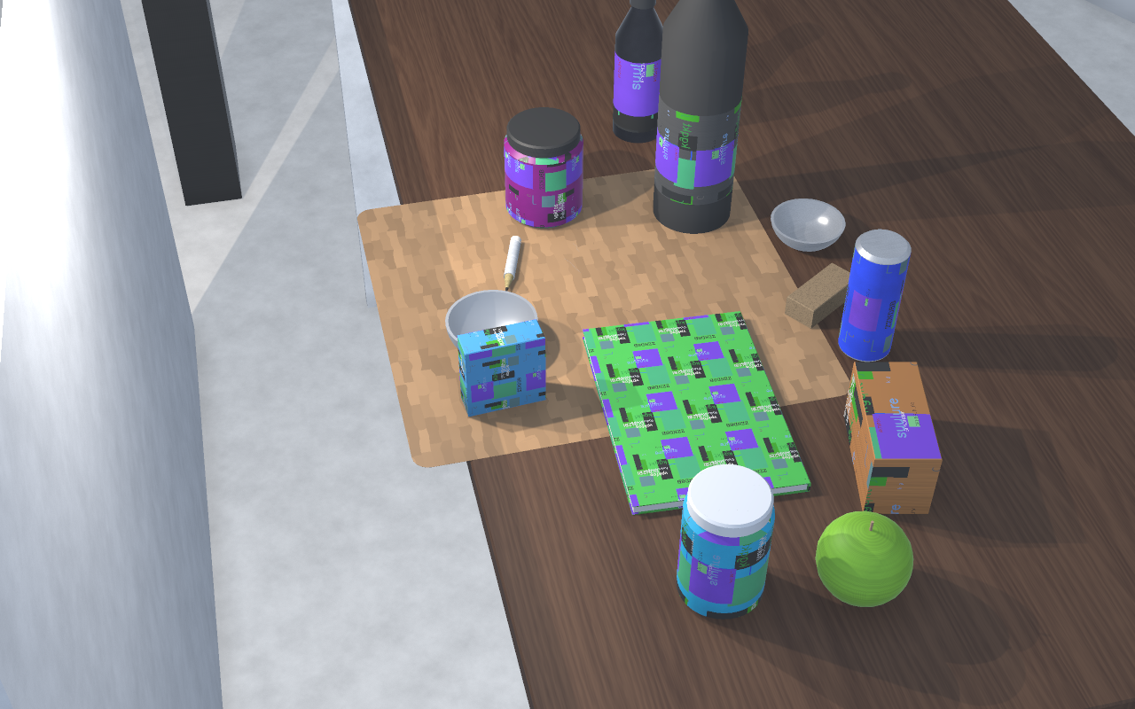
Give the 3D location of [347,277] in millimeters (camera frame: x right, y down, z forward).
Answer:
(-423, -147, 2774)

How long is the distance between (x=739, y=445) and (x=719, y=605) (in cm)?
20.0

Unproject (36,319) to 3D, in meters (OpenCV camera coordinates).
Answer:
(-0.402, -0.027, 1.096)

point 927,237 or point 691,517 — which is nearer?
point 691,517

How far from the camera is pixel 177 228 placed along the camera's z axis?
2886 millimetres

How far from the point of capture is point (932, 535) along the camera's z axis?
4.239ft

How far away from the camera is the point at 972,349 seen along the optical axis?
1474 mm

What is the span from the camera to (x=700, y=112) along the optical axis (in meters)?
1.50

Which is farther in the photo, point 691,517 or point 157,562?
point 157,562

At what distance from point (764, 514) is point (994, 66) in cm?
97.0

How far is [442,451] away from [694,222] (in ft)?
1.39

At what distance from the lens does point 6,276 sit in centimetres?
100.7

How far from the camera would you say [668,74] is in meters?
1.50

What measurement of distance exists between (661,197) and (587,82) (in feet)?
1.00

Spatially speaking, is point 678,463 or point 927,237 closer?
point 678,463

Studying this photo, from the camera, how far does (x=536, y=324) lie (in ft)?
4.51

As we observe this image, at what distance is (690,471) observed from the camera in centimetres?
133.2
